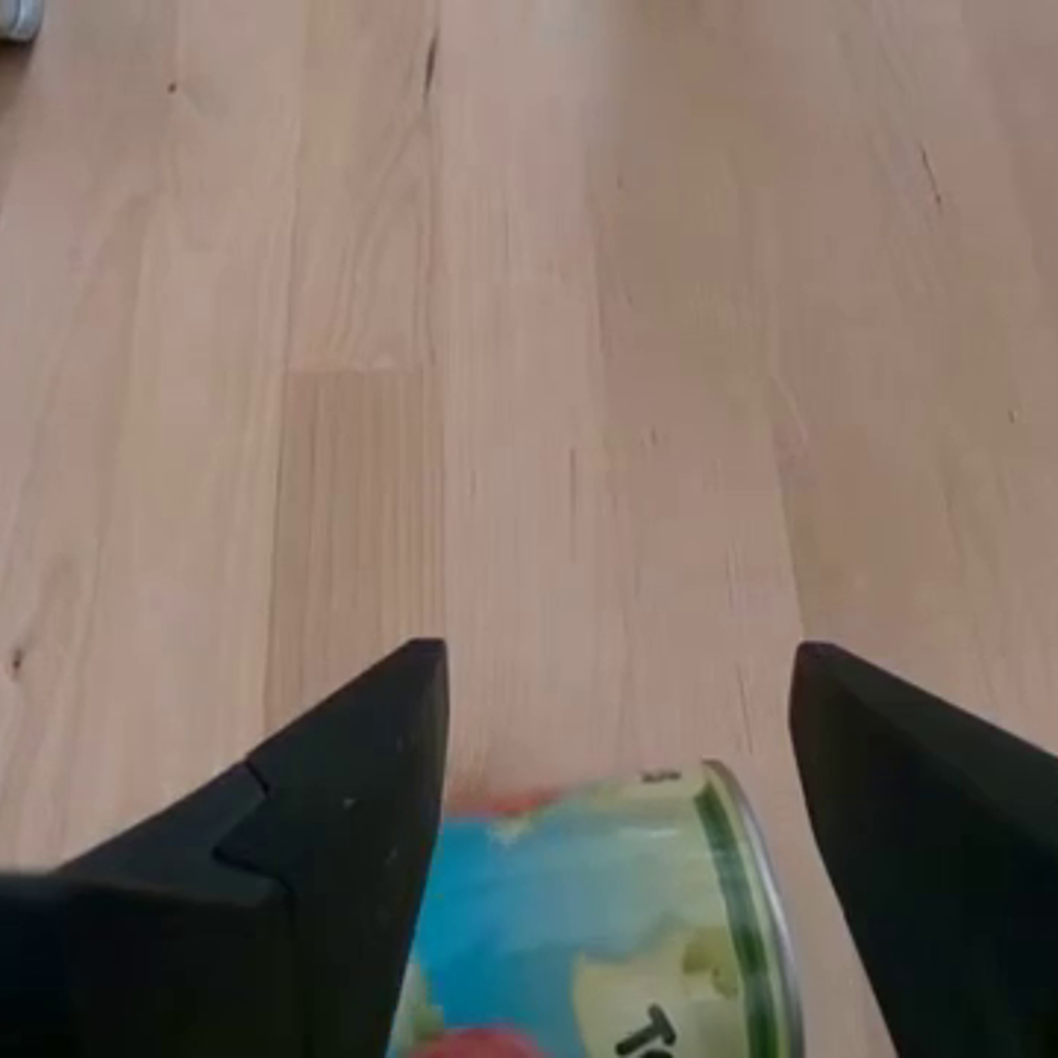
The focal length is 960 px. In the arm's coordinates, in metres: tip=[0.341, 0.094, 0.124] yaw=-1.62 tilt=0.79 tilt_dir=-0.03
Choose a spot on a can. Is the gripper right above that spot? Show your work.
Can: at (598, 912)
Where the gripper would land: (595, 800)
Error right in the picture: about 0.000 m
Error up in the picture: about -0.020 m
Picture right, in the arm's axes = (cos(yaw), sin(yaw)) = (cos(-1.62), sin(-1.62)) = (-0.049, -0.999)
Picture up, in the arm's axes = (-sin(yaw), cos(yaw)) = (0.999, -0.049)
Move = error right * picture right + error up * picture up = 0.000 * (-0.049, -0.999) + (-0.020) * (0.999, -0.049) = (-0.020, 0.001) m
New position = tip + move = (0.341, 0.094) + (-0.020, 0.001) = (0.321, 0.095) m
Distance to move = sqrt((-0.020)^2 + 0.001^2) = 0.02002 m
Lined up (within 0.02 m)? 0.02002 >= 0.02, so no
